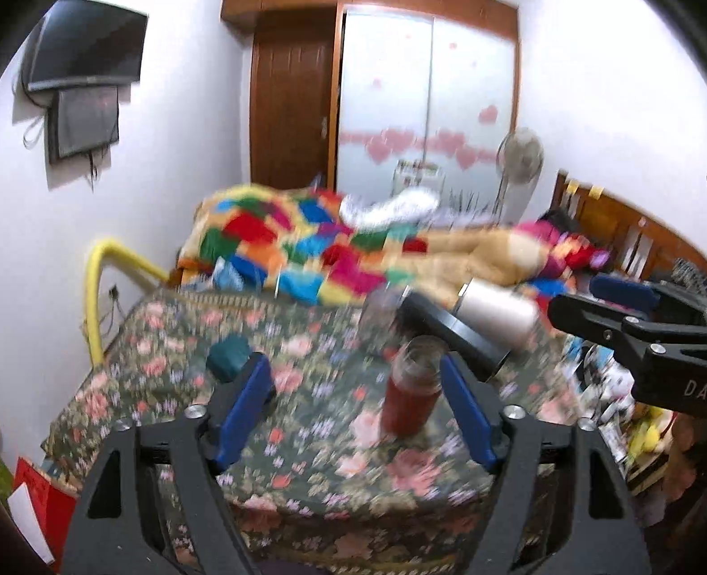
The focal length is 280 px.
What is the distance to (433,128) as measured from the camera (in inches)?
74.75

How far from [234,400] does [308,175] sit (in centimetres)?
291.1

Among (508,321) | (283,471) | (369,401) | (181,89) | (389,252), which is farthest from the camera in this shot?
(181,89)

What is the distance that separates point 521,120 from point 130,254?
292.2 centimetres

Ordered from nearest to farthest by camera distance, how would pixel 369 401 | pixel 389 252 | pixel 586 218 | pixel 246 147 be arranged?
pixel 369 401
pixel 389 252
pixel 586 218
pixel 246 147

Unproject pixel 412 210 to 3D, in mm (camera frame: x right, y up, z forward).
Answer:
(231, 303, 1046)

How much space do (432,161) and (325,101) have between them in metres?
1.245

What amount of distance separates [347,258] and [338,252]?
0.048 metres

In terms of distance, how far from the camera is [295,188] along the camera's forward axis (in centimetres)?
277.5

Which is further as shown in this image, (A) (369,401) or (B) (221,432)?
(A) (369,401)

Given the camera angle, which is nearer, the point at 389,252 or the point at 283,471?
the point at 283,471

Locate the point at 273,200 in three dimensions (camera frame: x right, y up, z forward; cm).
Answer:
(-30.5, 33.0, 99.0)

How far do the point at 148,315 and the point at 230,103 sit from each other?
8.146 feet

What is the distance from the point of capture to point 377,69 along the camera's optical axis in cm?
166.0

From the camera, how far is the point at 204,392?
0.362 m

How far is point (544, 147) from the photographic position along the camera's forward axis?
1.476 meters

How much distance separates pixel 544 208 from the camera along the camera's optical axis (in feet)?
5.233

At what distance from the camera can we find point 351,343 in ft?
1.419

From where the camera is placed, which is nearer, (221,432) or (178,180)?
(221,432)

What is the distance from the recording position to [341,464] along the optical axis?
0.270m

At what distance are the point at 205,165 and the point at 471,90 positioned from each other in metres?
2.277

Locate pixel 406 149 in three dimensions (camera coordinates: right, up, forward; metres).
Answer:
(0.429, 1.117, 2.008)

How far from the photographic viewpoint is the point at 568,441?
0.056 metres
